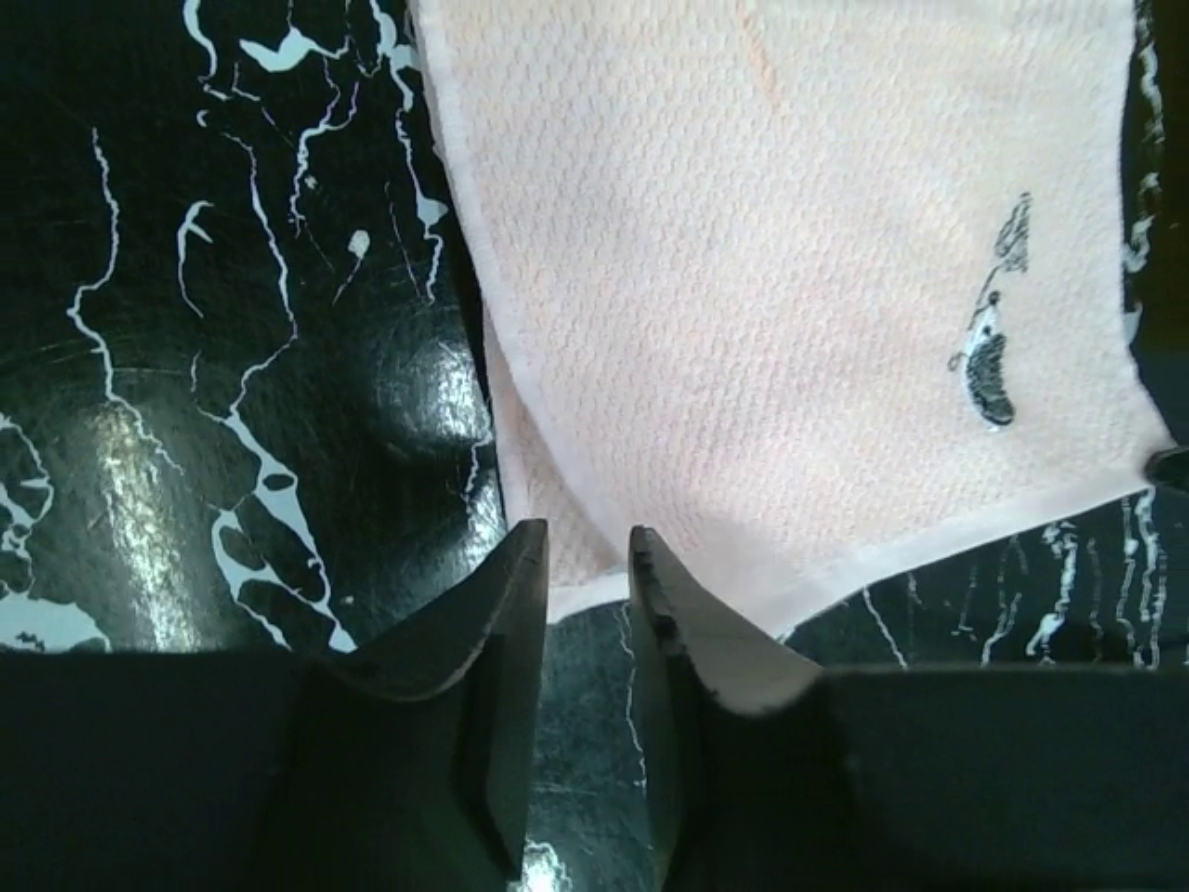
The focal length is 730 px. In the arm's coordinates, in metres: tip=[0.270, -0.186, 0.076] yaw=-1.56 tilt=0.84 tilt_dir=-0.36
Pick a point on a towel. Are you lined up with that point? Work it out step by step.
Towel: pixel (794, 242)
Where the gripper would land if lowered vertically: (505, 497)
Gap right in the picture: about 0.092 m
Gap up in the picture: about 0.078 m
Picture right, in the arm's axes = (cos(yaw), sin(yaw)) = (cos(-1.56), sin(-1.56)) = (0.011, -1.000)
Picture up, in the arm's axes = (-sin(yaw), cos(yaw)) = (1.000, 0.011)
Move = gap right * picture right + gap up * picture up = 0.092 * (0.011, -1.000) + 0.078 * (1.000, 0.011) = (0.079, -0.091) m
Goal = tip + move = (0.270, -0.186) + (0.079, -0.091) = (0.349, -0.277) m
Distance to move = sqrt(0.079^2 + (-0.091)^2) = 0.121 m
Lined up (within 0.02 m)? 0.121 >= 0.02, so no
